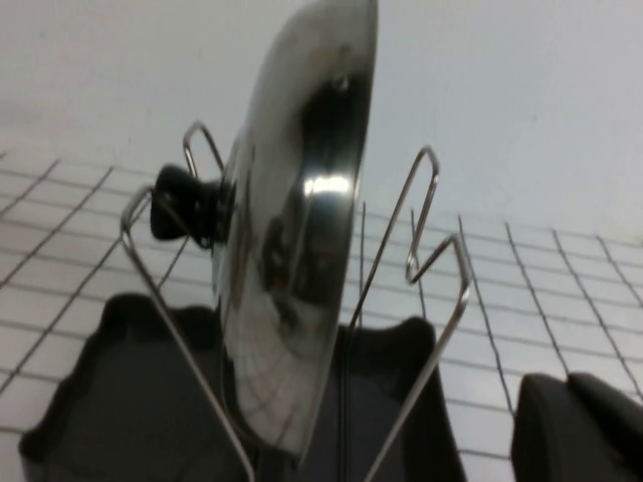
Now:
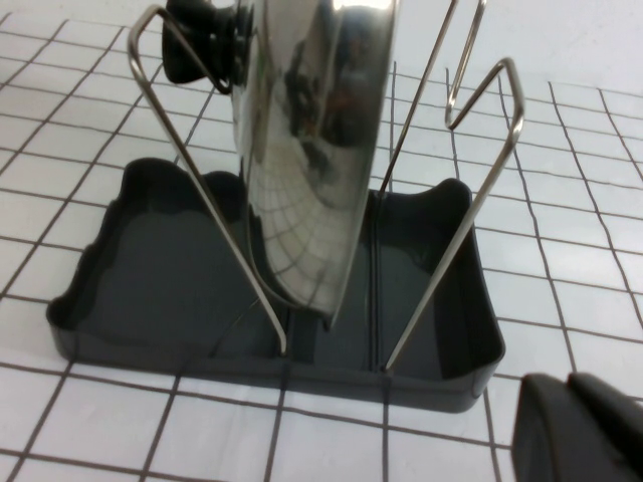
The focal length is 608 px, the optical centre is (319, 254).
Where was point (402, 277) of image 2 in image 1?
[370, 409]
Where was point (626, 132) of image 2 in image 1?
[580, 270]
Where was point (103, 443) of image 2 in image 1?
out of view
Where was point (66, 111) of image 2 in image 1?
[52, 246]
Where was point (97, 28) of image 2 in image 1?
[89, 169]
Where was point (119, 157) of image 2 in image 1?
[100, 290]
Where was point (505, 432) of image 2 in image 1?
out of view
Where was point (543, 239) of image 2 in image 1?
[504, 372]
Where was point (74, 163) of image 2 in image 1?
[56, 295]
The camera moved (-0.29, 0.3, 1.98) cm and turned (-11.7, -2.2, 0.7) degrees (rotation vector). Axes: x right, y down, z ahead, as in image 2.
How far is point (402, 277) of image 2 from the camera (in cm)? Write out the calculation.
Match in image 1: (370, 409)
Lens distortion: small
Without the rotation = (370, 409) rotated by (11.7, 2.2, -0.7) degrees = (393, 281)
Disparity in x = 393 - 402 = -9 px, too small to triangulate
Depth: about 35.4 cm
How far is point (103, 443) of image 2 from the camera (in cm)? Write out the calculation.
Match in image 1: out of view, so can't triangulate
Depth: about 25.6 cm
